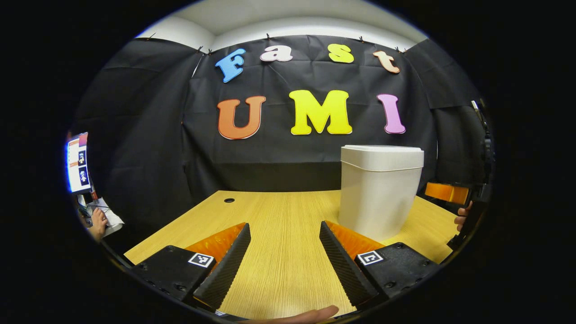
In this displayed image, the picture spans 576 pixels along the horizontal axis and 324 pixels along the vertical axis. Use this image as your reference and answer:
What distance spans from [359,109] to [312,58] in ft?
1.622

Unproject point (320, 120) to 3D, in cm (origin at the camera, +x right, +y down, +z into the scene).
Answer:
(17.3, -27.2, 71.0)

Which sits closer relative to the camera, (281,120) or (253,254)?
(253,254)

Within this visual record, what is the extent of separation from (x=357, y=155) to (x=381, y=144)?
1.915 ft

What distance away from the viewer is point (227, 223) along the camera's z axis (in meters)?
0.426

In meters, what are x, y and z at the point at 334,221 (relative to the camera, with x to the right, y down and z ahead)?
(0.161, 0.215, 0.444)

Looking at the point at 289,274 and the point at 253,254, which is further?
the point at 253,254

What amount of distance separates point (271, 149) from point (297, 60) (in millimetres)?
685

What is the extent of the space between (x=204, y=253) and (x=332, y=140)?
74.1 cm

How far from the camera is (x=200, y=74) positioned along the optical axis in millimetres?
649

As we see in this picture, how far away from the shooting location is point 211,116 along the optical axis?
0.717m

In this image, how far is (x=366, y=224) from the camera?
278 mm

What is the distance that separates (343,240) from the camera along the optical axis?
103mm

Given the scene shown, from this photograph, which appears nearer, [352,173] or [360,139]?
[352,173]

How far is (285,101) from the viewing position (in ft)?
2.334

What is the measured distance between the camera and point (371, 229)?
10.96 inches

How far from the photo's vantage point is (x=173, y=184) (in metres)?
0.625

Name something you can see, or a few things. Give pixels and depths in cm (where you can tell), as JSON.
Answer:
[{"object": "lit monitor", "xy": [77, 162]}, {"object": "wooden counter", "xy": [279, 225], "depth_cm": 43.6}]
